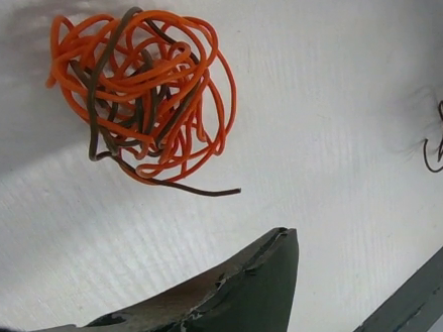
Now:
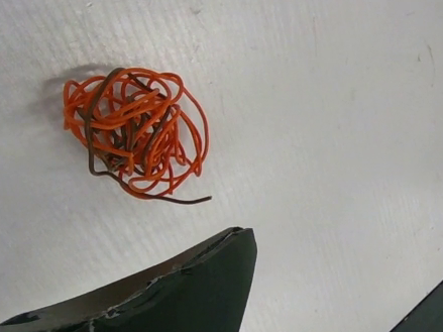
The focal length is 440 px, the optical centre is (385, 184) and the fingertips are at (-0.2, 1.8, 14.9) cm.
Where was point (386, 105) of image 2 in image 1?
[419, 73]
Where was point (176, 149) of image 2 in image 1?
[195, 123]
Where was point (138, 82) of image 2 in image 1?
[154, 27]
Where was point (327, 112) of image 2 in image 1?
[361, 77]
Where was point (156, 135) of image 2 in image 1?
[181, 111]
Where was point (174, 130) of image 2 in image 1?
[198, 101]
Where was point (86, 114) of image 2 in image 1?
[89, 76]
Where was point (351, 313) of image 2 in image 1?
[347, 293]
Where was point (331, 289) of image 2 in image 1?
[333, 270]
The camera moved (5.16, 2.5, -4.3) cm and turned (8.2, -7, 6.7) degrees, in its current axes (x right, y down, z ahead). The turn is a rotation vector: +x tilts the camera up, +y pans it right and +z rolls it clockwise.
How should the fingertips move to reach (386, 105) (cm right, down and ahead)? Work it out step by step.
In image 1: (419, 73)
Lens distortion: small
Corrected for the turn = (419, 73) rotated by (-8.2, 7, -6.7) degrees = (463, 131)
Parallax in x = 463 − 386 = 77 px
Pixels from centre = 463 − 385 = 78 px
Depth = (focal length × move right − pixels from centre × move ahead) / parallax = (440 × 5.16 − 78 × (-4.3)) / 77 = (2270.4 − (-335.4)) / 77 = 2605.8 / 77 = 33.8 cm
Right of the camera = (x − centre x) × depth / focal length = (386 − 385) × 33.8 / 440 = 0.1 cm
Down from the camera = (y − centre y) × depth / focal length = (105 − 184) × 33.8 / 440 = -6.1 cm
Offset = (right, down, depth) − fingertips = (0.1, -6.1, 33.8) − (-0.2, 1.8, 14.9) = (0.3, -7.9, 18.9) cm
Is that point where the fingertips would close? no
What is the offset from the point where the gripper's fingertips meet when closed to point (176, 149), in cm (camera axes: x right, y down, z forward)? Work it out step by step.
In image 1: (195, 123)
Lens distortion: small
Corrected for the turn = (195, 123) rotated by (-8.2, 7, -6.7) degrees = (255, 206)
Parallax in x = 255 − 176 = 79 px
Pixels from centre = 255 − 385 = -130 px
Depth = (focal length × move right − pixels from centre × move ahead) / parallax = (440 × 5.16 − (-130) × (-4.3)) / 79 = (2270.4 − 559) / 79 = 1711.4 / 79 = 21.7 cm
Right of the camera = (x − centre x) × depth / focal length = (176 − 385) × 21.7 / 440 = -10.3 cm
Down from the camera = (y − centre y) × depth / focal length = (149 − 184) × 21.7 / 440 = -1.7 cm
Offset = (right, down, depth) − fingertips = (-10.3, -1.7, 21.7) − (-0.2, 1.8, 14.9) = (-10.1, -3.5, 6.8) cm
Is that point where the fingertips would close? no
